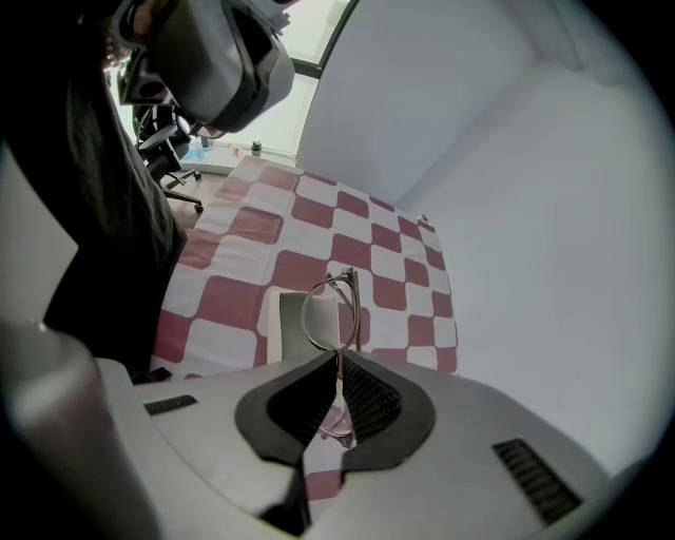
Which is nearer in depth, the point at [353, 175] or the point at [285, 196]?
point at [285, 196]
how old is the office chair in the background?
can't tell from a photo
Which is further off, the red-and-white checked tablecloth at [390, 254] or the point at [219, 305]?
red-and-white checked tablecloth at [390, 254]
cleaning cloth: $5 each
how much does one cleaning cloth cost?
one cleaning cloth costs $5.
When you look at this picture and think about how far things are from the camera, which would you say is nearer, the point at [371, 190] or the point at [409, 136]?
point at [409, 136]
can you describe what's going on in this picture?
a gripper with dark, textured fingertips is reaching over a table covered in a checked cloth, where a pale open container and some thin-framed glasses can be seen. someone in dark clothes is on the left, near another grey gripper-like device. there are plain pale walls on the right, and a window and an office chair in the background.
